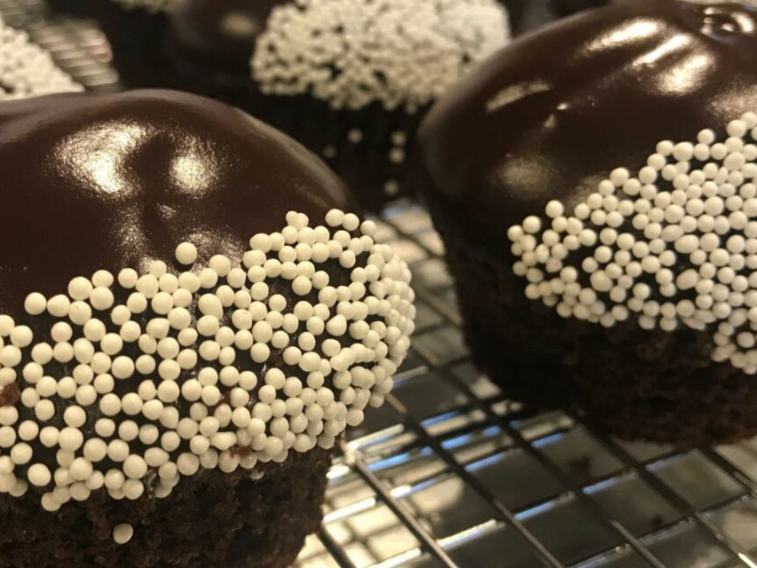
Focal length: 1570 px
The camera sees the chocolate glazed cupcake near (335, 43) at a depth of 306 mm.
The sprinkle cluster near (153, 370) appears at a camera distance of 217 mm.
